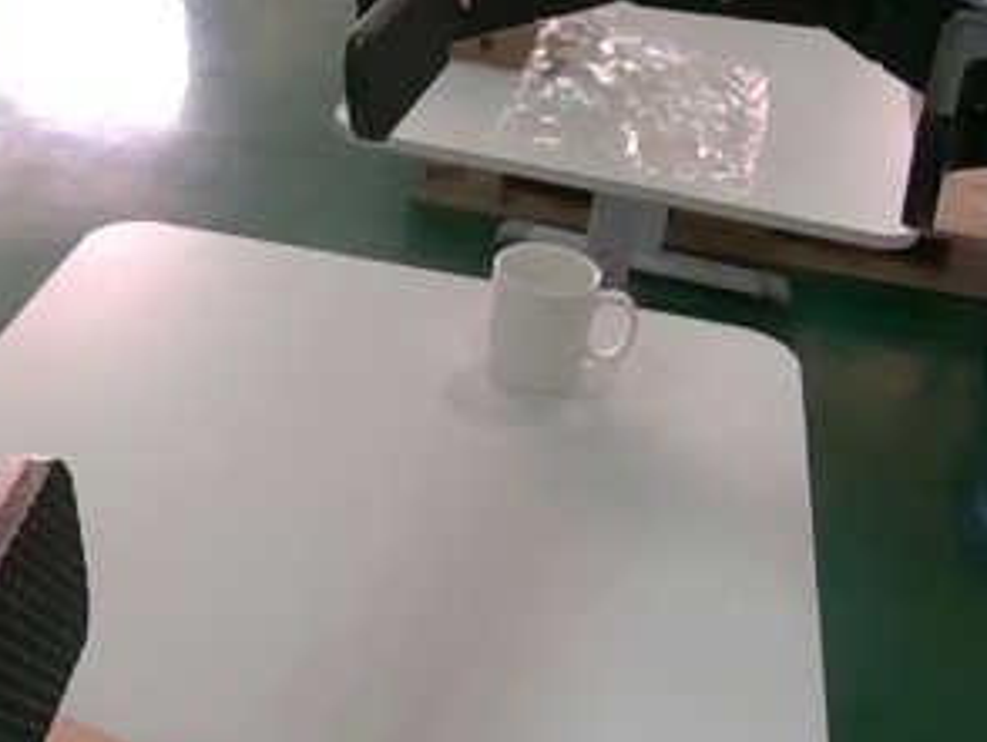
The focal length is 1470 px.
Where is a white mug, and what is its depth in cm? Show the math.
Location: (548, 283)
Edge pixels: (562, 246), (562, 391)
Apparent span = 391 - 246 = 145 px
True span ≈ 10.2 cm
Distance from the camera = focal length * true span / apparent span = 1470 * 10.2 / 145 = 103.4 cm
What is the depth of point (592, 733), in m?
0.774
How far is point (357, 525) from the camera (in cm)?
90.3
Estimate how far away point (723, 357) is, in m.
1.100
